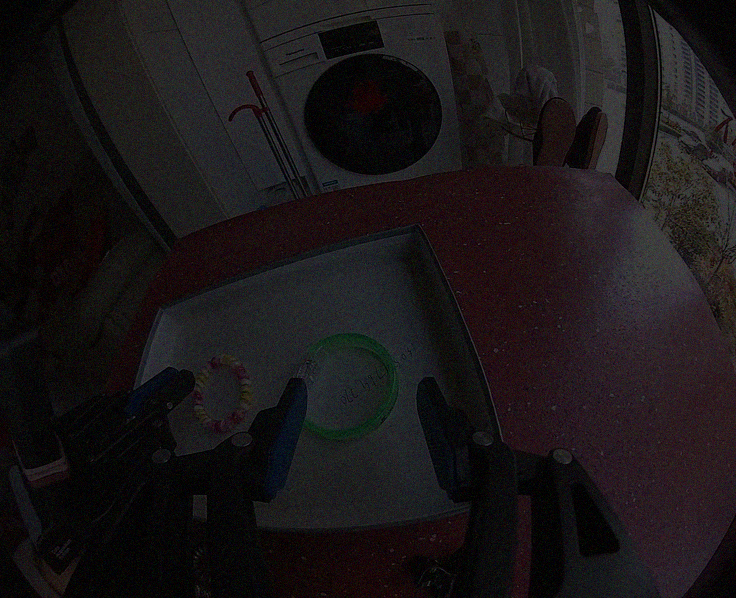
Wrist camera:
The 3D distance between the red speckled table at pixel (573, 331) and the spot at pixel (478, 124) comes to 42 inches.
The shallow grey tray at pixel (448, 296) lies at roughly 7 inches from the camera.
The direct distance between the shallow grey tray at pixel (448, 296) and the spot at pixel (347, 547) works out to 7 inches.
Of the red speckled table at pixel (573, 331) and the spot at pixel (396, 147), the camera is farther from the spot at pixel (396, 147).
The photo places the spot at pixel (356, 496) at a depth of 6 inches.
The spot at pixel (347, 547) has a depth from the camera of 5 inches.
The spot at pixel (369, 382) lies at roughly 7 inches from the camera.
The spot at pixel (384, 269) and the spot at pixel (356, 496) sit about 7 inches from each other.
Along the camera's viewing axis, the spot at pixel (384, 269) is 10 inches out.
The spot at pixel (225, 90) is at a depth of 28 inches.
